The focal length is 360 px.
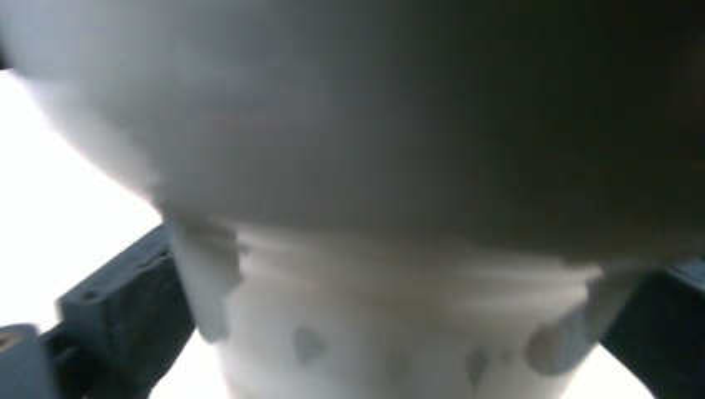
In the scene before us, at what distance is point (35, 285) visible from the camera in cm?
20.3

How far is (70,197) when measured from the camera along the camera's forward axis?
0.28 metres

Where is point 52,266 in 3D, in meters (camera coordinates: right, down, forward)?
(-0.181, 0.041, 0.216)

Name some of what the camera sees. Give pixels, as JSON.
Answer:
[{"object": "tumbler", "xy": [391, 250]}]

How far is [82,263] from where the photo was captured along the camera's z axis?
219 millimetres

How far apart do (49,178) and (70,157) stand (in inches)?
1.64

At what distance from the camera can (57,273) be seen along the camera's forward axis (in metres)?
0.21

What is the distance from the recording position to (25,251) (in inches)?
8.86

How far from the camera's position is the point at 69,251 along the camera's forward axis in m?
0.23

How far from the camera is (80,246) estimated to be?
23.2cm

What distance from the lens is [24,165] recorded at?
0.32 metres

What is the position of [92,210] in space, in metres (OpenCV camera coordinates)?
(-0.193, 0.008, 0.267)
